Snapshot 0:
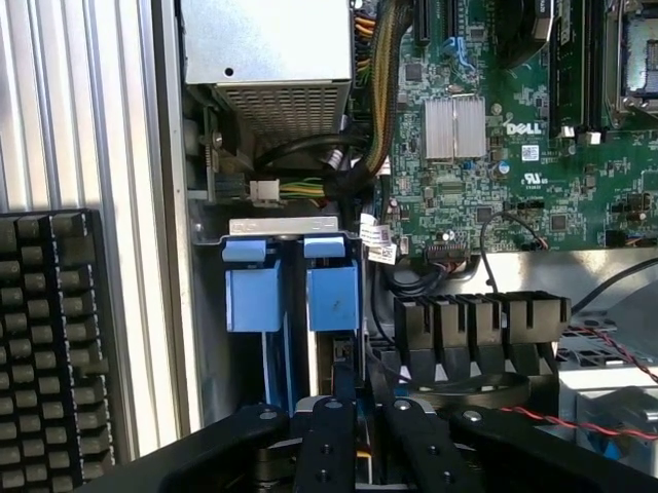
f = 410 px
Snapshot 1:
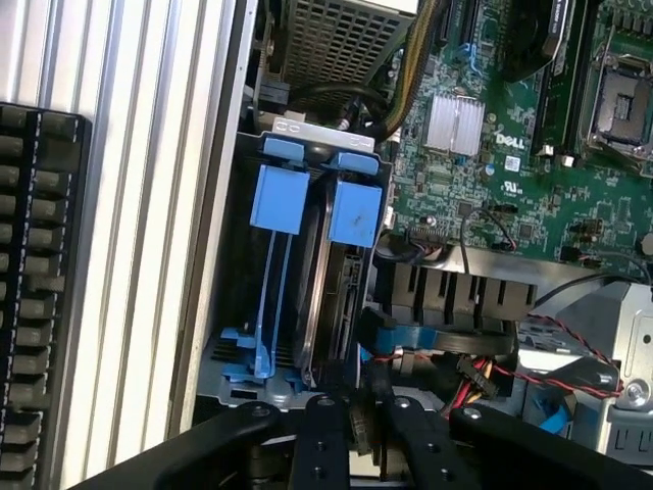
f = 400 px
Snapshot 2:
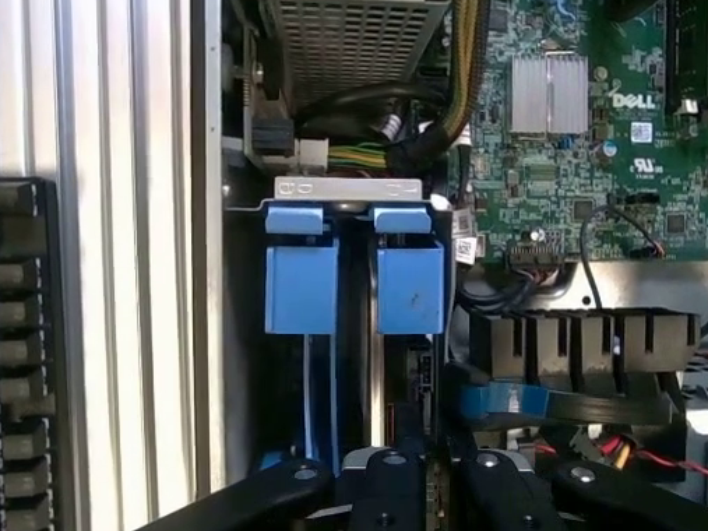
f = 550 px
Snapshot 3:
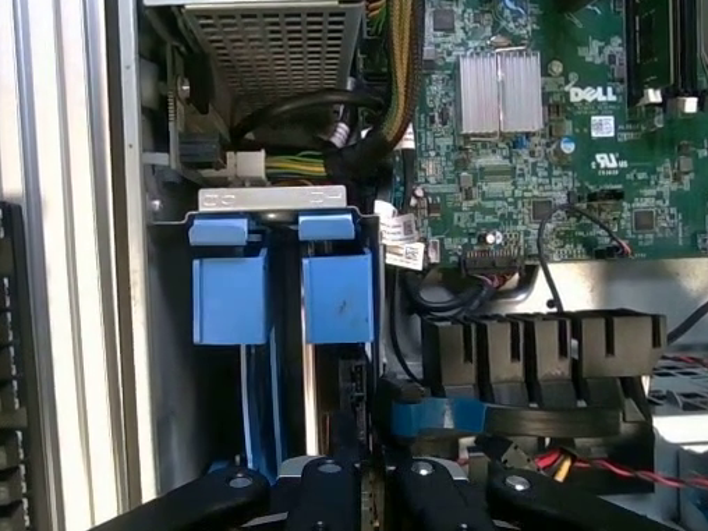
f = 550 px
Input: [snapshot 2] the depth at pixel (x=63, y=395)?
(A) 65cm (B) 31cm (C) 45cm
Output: B
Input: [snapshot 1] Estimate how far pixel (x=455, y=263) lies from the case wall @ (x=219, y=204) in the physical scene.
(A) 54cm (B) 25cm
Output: B
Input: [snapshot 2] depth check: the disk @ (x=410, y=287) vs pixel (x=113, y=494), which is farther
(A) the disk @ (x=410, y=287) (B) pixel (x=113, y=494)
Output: B
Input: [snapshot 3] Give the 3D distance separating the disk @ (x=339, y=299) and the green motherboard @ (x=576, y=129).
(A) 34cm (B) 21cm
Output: B
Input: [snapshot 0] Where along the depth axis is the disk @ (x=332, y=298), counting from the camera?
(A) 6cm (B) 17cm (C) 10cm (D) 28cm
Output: B
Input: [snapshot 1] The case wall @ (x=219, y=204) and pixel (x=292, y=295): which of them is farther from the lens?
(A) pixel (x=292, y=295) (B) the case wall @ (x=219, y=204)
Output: A
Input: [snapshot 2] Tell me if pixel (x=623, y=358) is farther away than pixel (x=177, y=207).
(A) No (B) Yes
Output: A
